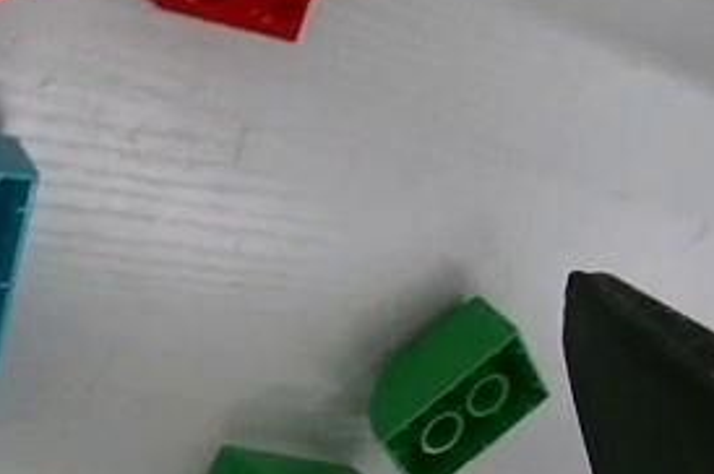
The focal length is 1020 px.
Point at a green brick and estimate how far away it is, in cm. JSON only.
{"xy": [462, 384], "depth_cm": 27.8}
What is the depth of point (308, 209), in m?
0.251
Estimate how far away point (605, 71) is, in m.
0.277
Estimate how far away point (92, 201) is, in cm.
22.4
